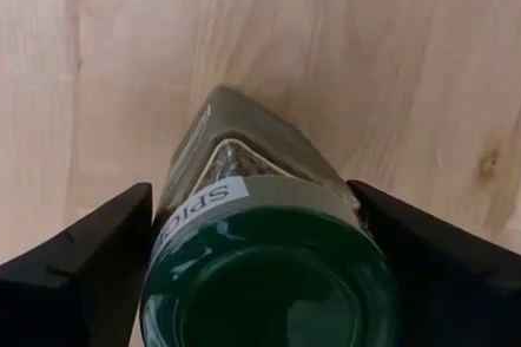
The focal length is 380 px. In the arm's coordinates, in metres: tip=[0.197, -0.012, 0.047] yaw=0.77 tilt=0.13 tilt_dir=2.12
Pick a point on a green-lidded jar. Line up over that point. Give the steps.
Green-lidded jar: pixel (269, 231)
Where the gripper would land: (245, 205)
Error right in the image ≈ -0.002 m
Error up in the image ≈ 0.014 m, ignoring height (the point only appears below the landing spot because of the viewpoint)
Image right, in the arm's axes = (cos(yaw), sin(yaw)) = (cos(0.77), sin(0.77)) = (0.718, 0.696)
Image up, in the arm's axes = (-sin(yaw), cos(yaw)) = (-0.696, 0.718)
Move = error right * image right + error up * image up = -0.002 * (0.718, 0.696) + 0.014 * (-0.696, 0.718) = (-0.011, 0.009) m
Target = tip + move = (0.197, -0.012) + (-0.011, 0.009) = (0.186, -0.003) m
Length of the move = sqrt((-0.011)^2 + 0.009^2) = 0.014 m
Lined up already (within 0.02 m)? 0.014 < 0.02, so yes
